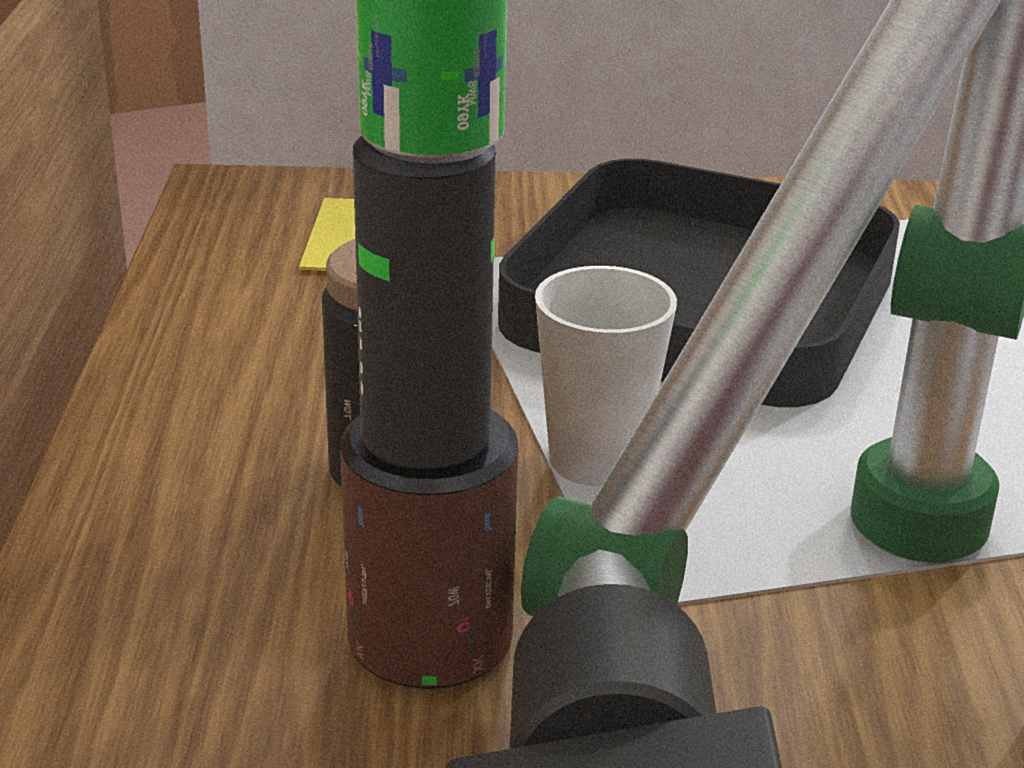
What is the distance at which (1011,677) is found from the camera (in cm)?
71.7

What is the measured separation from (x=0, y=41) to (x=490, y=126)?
486 millimetres

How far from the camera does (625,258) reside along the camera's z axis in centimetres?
105.1

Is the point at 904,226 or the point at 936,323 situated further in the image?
the point at 904,226

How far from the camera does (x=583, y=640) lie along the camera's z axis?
0.57 metres

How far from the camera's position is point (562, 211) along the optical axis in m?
1.04

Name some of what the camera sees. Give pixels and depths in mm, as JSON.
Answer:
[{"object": "cup", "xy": [599, 363], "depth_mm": 786}]

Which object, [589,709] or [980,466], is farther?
[980,466]

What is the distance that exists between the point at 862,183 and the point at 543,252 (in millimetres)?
381

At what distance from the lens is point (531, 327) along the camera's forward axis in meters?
0.94

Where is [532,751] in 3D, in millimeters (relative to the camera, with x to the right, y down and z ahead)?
(7, 124, 545)

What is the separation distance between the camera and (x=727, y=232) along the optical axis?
3.571ft

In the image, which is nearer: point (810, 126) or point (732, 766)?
point (732, 766)

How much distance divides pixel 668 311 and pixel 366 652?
226mm

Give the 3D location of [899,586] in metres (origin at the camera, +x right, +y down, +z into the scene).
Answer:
(0.184, 0.096, 0.771)

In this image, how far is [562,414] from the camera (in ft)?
2.67

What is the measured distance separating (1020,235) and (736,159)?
68.2 centimetres

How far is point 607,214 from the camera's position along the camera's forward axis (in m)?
1.11
